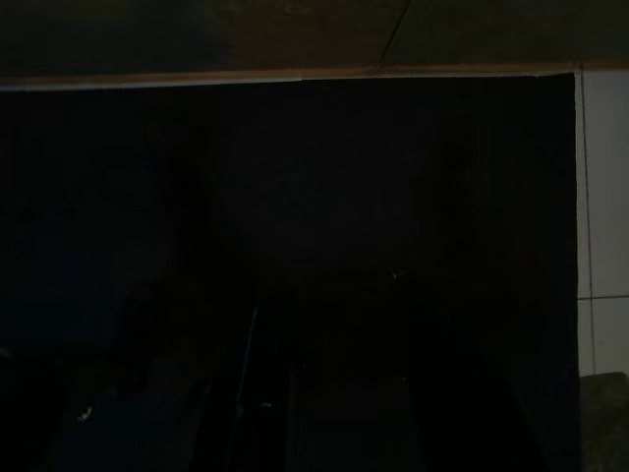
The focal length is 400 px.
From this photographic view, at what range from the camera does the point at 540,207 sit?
712 millimetres

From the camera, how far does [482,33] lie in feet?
1.790

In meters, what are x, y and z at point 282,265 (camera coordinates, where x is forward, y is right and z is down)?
(0.722, -0.056, 0.067)

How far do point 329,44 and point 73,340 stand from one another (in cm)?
65.0

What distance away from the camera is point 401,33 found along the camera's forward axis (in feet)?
1.741

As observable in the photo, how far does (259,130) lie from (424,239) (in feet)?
1.170

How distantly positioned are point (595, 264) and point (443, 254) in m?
0.273

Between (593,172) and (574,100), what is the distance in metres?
0.136

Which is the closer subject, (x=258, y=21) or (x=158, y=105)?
(x=258, y=21)

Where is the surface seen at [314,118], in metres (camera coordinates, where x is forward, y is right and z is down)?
(0.717, 0.003, -0.200)

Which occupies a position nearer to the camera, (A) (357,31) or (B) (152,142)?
(A) (357,31)

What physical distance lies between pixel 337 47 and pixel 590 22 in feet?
1.120

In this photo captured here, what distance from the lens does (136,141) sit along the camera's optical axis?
704 mm

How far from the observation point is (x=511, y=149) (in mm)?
712

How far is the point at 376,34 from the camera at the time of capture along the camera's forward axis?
1.737ft

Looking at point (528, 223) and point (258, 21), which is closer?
point (258, 21)

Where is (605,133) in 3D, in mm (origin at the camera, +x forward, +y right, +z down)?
(713, 530, -173)

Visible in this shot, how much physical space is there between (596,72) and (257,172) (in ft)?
2.085

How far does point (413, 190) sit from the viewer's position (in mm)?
720

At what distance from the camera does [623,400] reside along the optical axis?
2.329 feet

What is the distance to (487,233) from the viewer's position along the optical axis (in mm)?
716
